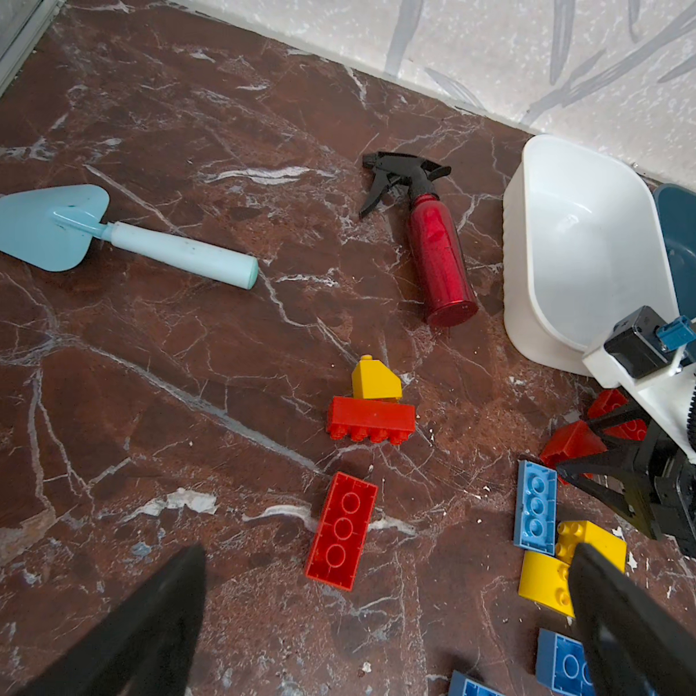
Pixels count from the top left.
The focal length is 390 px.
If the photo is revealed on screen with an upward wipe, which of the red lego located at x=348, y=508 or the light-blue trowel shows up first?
the red lego
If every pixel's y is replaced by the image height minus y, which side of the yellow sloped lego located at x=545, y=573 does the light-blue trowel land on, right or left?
left
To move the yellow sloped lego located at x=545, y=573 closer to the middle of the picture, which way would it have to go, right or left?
left
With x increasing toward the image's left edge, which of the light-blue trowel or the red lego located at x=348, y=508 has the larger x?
the light-blue trowel
